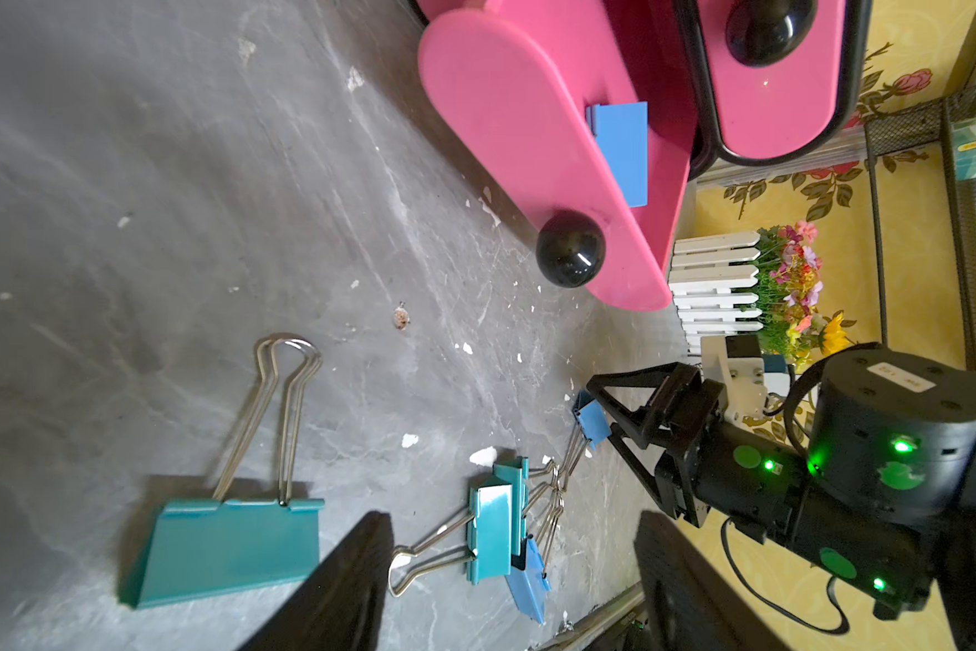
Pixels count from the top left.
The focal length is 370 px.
> Give the fingertip-relative position of the black knob at pixel (570, 245), gripper frame. Reply in plain English.
That's 2.5 cm right, 4.7 cm up and 8.4 cm forward.
